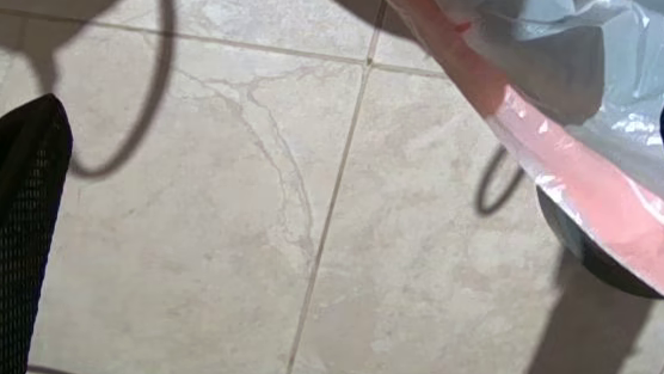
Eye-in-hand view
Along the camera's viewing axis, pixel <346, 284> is 0.530 m out.
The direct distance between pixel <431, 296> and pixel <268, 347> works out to 0.119 m.
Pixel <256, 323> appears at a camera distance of 0.527 m.
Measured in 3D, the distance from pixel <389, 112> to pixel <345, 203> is 0.066 m.
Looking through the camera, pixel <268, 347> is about 0.538 m away.
